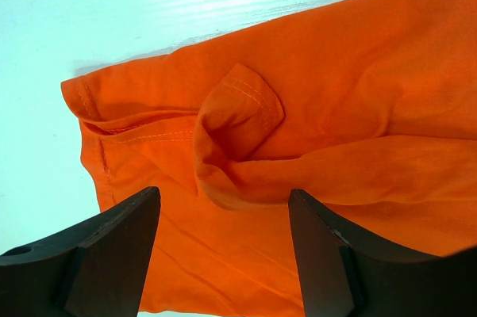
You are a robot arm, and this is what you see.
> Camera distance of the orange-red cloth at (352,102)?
18.6 cm
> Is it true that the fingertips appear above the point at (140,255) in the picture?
Yes
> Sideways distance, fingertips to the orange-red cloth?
Right: 7.6 cm
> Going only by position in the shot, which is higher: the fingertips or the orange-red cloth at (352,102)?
The orange-red cloth at (352,102)
